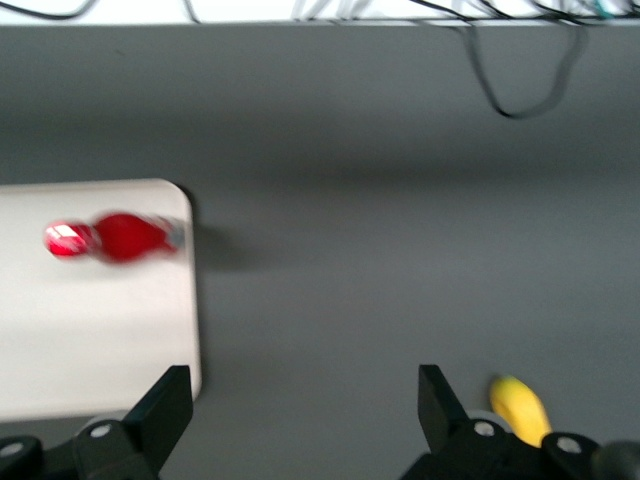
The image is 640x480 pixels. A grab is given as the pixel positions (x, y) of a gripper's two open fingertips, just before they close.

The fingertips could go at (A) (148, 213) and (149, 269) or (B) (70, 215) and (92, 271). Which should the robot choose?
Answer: B

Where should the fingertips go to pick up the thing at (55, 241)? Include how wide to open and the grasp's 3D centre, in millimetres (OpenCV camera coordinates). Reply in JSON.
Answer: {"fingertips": [[100, 269], [101, 212]], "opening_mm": 47, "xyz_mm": [-184, 0, 315]}

